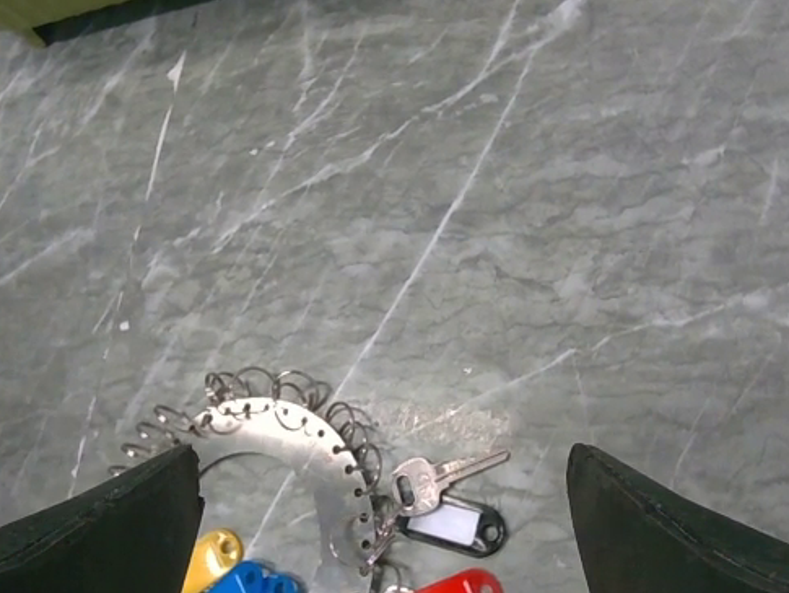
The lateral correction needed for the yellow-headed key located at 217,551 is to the left.
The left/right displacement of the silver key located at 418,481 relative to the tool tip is 1.1 cm right.
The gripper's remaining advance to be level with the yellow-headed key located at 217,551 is 5.0 cm.
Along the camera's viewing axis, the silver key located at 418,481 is 28.1 cm out.
